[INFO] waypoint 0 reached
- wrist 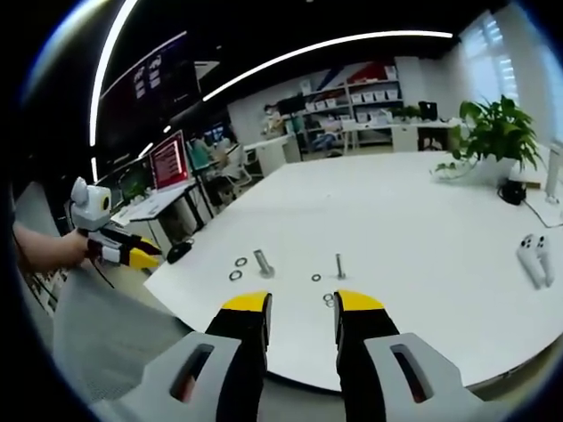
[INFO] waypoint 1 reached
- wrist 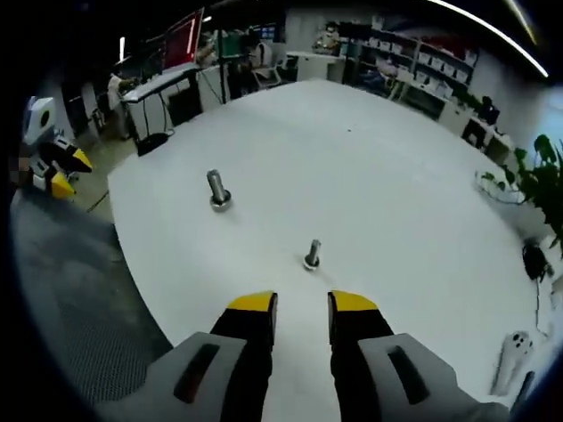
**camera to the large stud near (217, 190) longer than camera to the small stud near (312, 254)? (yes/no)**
Yes

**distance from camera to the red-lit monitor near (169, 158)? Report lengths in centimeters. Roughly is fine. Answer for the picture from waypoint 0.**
~79 centimeters

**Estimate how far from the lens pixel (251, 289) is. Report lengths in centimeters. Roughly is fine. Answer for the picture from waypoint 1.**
~22 centimeters

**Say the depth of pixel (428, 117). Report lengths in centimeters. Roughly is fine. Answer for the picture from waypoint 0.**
~239 centimeters

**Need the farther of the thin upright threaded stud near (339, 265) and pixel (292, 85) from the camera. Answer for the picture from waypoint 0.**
Pixel (292, 85)

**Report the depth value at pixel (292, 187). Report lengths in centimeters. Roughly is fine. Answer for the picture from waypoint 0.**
~88 centimeters

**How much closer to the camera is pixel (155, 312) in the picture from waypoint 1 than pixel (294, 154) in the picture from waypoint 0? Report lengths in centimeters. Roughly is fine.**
408 centimeters

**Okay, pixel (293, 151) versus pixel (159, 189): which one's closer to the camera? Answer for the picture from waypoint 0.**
Pixel (159, 189)

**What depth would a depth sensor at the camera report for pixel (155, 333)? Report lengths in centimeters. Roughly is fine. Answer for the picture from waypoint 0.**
~25 centimeters

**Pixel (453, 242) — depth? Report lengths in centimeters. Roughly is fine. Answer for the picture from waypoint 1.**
~24 centimeters

